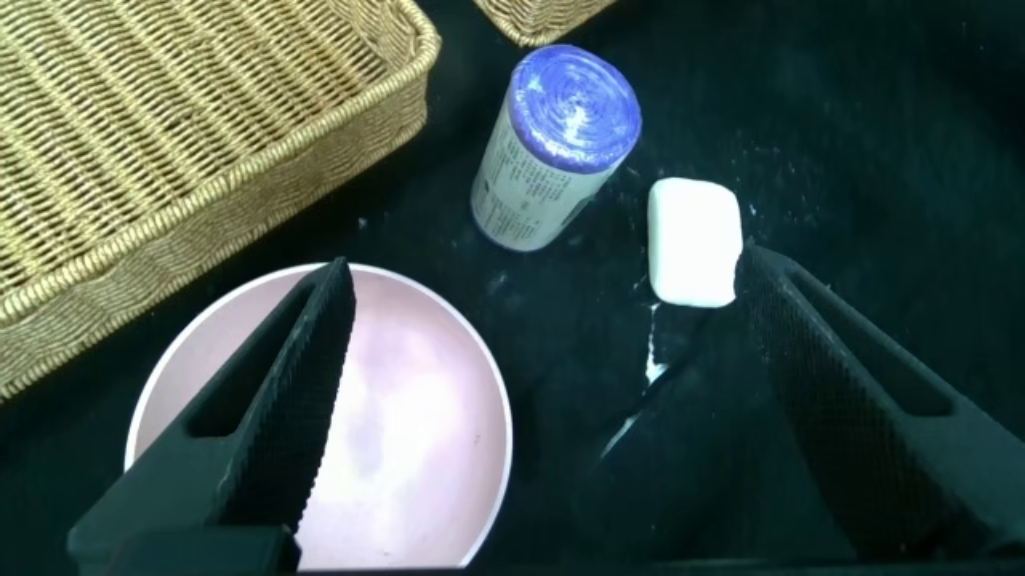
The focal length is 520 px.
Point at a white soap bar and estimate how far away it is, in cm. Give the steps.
Position in the image: (695, 239)
Edge pixels: (649, 242), (742, 242)
Apparent span = 742 - 649 = 93 px
Actual span ≈ 6.4 cm
Distance = focal length · actual span / apparent span = 520 · 6.4 / 93 = 35.8 cm
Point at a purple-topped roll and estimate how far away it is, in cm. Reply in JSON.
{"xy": [567, 127], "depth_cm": 22.9}
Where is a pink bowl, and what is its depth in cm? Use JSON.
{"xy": [407, 495], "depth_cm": 26.8}
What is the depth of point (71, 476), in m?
0.246
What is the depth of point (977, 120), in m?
0.462
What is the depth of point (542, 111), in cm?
22.8
